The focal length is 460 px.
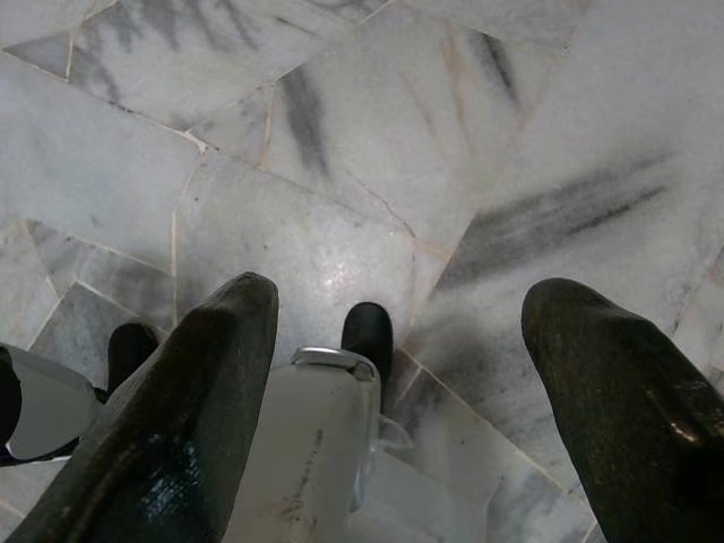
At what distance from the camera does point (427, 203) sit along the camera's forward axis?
2.114 feet

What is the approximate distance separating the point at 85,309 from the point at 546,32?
2.515 feet

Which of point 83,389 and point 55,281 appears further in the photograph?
point 55,281

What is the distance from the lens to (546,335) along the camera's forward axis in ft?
0.299

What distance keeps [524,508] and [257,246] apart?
51.6cm

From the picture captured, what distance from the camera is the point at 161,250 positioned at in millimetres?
663

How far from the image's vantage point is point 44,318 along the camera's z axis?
2.187 ft

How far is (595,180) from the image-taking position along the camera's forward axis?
0.634 metres

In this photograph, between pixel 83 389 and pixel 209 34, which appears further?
pixel 209 34

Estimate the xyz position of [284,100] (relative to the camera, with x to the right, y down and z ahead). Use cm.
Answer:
(-11.0, -24.6, 66.2)

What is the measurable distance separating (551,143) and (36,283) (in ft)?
2.503

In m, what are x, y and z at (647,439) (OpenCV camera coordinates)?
(0.038, 0.022, 0.061)

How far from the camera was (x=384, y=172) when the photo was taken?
64.9cm

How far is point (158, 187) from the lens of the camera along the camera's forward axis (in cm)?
66.8

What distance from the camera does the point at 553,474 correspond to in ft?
2.063

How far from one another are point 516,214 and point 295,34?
40.8 centimetres

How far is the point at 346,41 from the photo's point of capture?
0.660 meters

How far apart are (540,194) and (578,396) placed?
0.610 meters

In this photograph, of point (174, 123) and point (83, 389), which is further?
point (174, 123)

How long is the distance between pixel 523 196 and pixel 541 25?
24.5 centimetres

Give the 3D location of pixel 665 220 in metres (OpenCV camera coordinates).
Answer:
(0.420, -0.071, 0.631)
